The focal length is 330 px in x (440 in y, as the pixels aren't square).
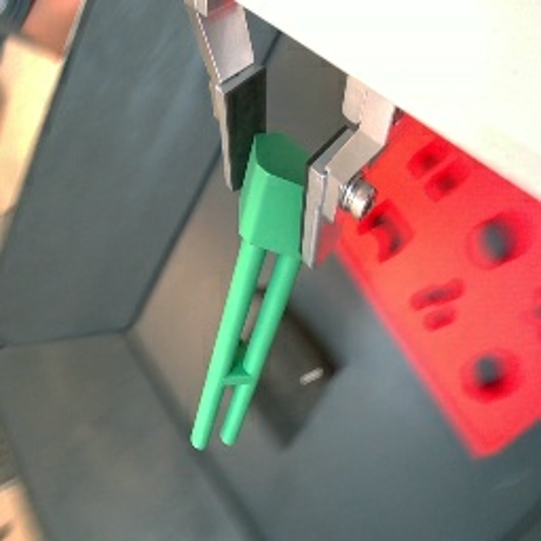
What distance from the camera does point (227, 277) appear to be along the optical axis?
488 millimetres

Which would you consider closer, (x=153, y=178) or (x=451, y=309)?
(x=451, y=309)

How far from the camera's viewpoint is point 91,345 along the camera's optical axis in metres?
0.553

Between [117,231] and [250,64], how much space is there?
0.434m

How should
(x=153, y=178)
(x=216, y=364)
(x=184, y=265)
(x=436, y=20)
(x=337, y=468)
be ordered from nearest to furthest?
(x=436, y=20) < (x=216, y=364) < (x=337, y=468) < (x=153, y=178) < (x=184, y=265)

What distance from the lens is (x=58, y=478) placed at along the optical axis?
1.519 feet

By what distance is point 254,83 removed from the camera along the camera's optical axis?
13.4cm

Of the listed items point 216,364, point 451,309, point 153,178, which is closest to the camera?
point 216,364

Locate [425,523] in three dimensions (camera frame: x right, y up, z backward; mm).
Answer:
(184, -216, -372)

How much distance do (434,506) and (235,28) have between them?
1.365ft

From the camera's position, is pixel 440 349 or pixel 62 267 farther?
pixel 62 267

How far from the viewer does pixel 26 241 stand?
0.489m

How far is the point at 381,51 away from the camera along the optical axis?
2.73 inches

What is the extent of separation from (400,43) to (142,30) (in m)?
0.450

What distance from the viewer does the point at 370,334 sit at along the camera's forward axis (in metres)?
0.400

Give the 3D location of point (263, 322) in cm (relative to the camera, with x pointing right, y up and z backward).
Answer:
(-0.1, -2.0, -17.0)

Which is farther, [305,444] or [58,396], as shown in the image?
[58,396]

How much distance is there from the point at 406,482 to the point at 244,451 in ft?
0.708

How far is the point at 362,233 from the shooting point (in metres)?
0.369

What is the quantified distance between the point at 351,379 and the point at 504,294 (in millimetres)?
177

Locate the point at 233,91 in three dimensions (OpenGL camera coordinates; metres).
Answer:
(-0.012, 0.052, -0.128)

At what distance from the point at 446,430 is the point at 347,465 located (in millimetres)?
120

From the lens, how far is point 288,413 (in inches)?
16.99
